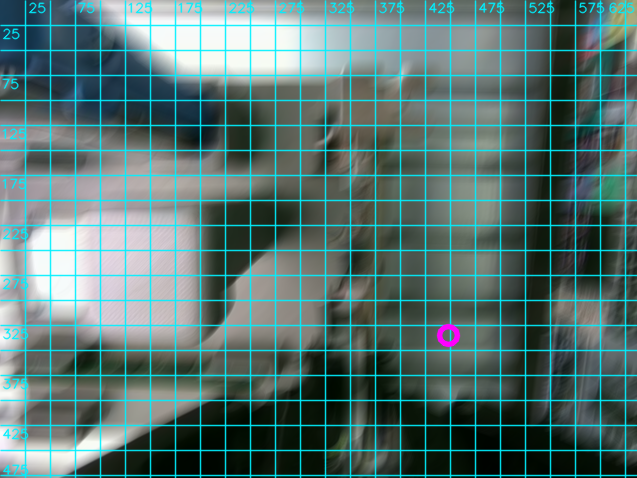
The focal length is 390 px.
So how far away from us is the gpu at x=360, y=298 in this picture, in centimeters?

It's 14cm away.

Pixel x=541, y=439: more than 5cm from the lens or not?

Yes

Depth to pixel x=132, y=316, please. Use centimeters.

Looks like 8cm.

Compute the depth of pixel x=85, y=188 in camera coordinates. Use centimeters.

About 22cm from the camera.

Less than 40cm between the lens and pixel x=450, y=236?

Yes

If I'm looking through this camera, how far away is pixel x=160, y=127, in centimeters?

It's 13cm away.

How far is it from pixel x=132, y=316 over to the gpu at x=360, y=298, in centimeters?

That's roughly 8cm.

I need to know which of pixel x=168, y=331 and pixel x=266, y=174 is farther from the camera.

I think pixel x=266, y=174.

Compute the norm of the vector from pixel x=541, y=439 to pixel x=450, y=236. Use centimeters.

It's about 14cm.

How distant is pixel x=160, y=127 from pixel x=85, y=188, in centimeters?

About 11cm apart.

